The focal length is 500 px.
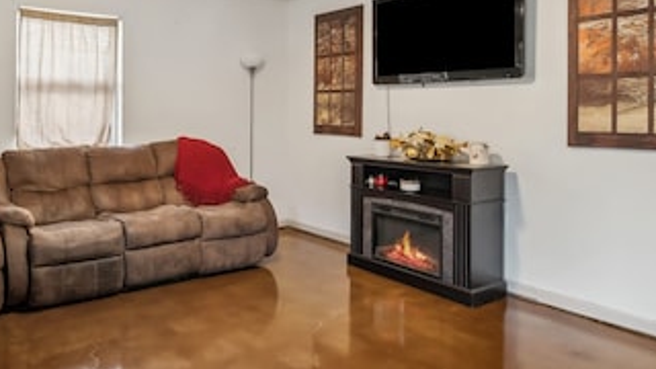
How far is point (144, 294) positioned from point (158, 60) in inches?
91.4

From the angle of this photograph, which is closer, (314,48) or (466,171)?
(466,171)

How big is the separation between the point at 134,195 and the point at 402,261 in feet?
7.18

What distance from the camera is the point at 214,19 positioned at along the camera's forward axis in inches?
195

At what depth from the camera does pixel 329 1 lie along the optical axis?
5.11 metres

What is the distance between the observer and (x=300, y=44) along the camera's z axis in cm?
547

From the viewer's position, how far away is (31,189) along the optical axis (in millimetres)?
3444

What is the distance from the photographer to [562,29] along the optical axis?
3.71 meters

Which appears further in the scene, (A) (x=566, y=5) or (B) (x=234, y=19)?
(B) (x=234, y=19)

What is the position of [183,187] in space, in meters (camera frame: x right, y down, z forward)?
(-1.28, 0.03, 4.24)

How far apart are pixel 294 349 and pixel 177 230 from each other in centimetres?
133

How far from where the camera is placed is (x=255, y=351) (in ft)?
9.06

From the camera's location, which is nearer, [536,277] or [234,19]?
[536,277]

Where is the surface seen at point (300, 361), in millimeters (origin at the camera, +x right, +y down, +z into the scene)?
(-180, 886, 2699)

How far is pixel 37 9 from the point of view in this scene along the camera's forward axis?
3724 mm

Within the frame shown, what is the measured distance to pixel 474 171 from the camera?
12.3 ft

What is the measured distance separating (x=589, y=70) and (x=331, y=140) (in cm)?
233

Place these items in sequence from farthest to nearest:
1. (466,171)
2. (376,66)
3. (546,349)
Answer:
(376,66) → (466,171) → (546,349)

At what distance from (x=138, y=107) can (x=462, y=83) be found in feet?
9.26

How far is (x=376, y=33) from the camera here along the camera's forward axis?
15.2 ft

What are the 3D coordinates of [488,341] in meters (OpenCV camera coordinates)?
(0.82, 0.85, 3.21)

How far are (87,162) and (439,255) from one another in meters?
2.78

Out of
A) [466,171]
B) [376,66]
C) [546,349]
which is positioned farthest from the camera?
[376,66]
